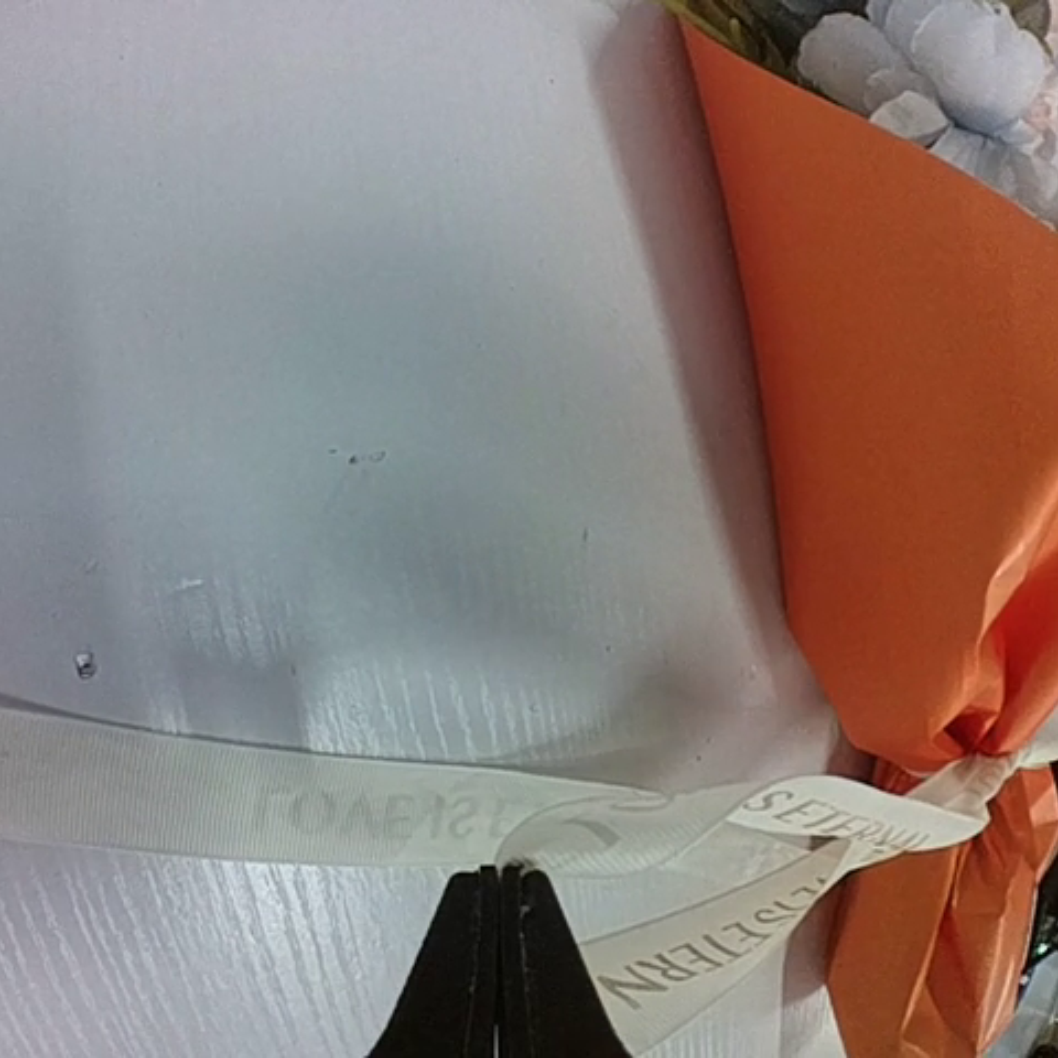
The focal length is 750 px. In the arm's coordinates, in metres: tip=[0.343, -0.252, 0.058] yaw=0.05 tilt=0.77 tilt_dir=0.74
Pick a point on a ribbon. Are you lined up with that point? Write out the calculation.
Ribbon: at (261, 805)
Spot straight below the gripper: (342, 786)
Offset right in the image ≈ -0.016 m
Offset up in the image ≈ -0.001 m
Image right, in the arm's axes = (cos(yaw), sin(yaw)) = (cos(0.05), sin(0.05)) = (0.999, 0.050)
Image up, in the arm's axes = (-sin(yaw), cos(yaw)) = (-0.050, 0.999)
Move = offset right × image right + offset up × image up = -0.016 × (0.999, 0.050) + (-0.001) × (-0.050, 0.999) = (-0.016, -0.002) m
New position = tip + move = (0.343, -0.252) + (-0.016, -0.002) = (0.327, -0.254) m
Distance to move = √((-0.016)² + (-0.002)²) = 0.016 m
Lined up (within 0.02 m)? 0.016 < 0.02, so yes
